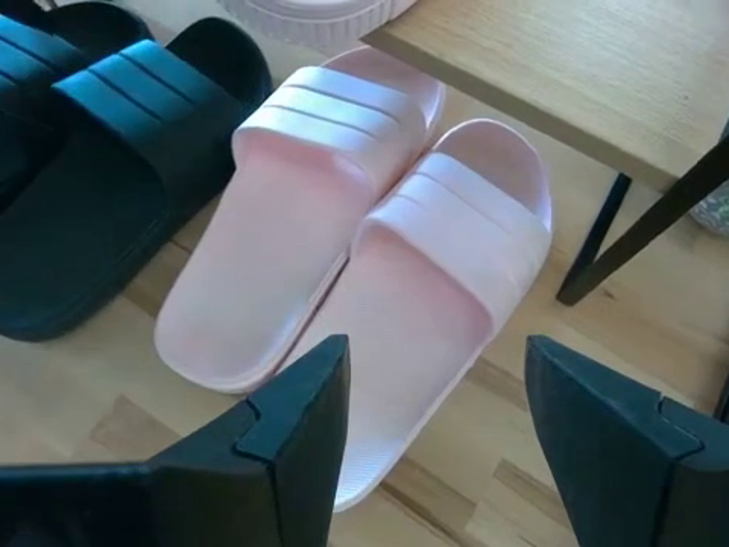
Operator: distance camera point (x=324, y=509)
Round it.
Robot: 8 centimetres
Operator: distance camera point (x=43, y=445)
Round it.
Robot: 29 centimetres
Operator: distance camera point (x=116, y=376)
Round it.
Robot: 30 centimetres
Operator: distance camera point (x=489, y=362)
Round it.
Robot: 29 centimetres
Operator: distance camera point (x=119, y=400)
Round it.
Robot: 30 centimetres
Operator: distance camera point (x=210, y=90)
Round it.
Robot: 31 centimetres
